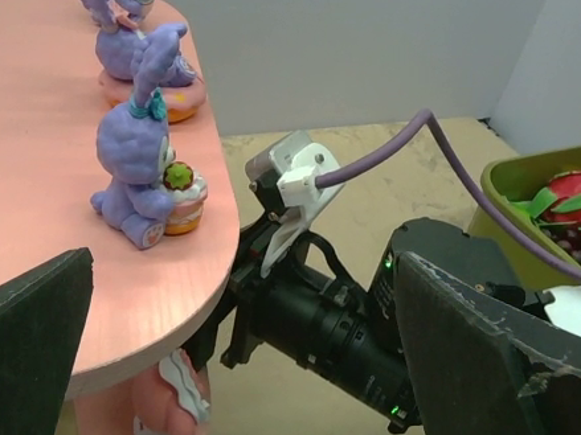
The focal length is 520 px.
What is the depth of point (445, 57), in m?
1.02
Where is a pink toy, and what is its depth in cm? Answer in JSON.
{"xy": [168, 393], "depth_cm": 28.1}
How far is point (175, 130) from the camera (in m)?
0.29
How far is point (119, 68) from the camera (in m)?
0.27
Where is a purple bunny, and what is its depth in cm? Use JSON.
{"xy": [135, 152], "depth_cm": 19.4}
